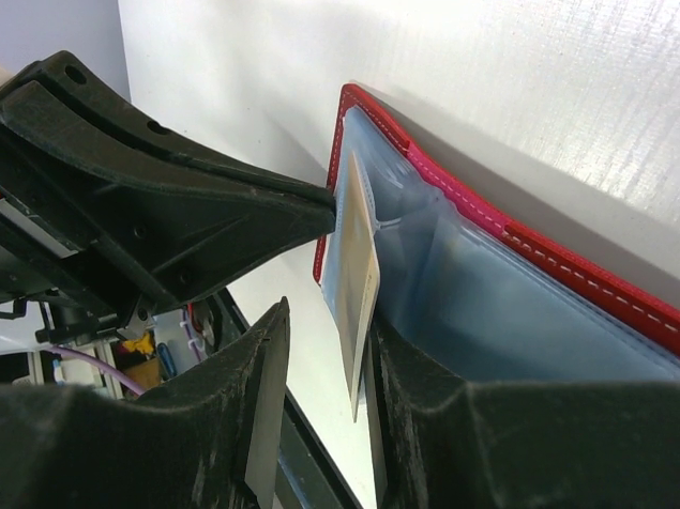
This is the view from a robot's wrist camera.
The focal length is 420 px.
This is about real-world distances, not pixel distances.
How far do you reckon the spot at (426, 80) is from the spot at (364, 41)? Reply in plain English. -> The segment joining the spot at (426, 80) and the spot at (364, 41) has a length of 3.6 centimetres.
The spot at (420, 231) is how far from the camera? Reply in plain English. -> The depth of the spot at (420, 231) is 11.8 centimetres.
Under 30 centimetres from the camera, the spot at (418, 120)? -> Yes
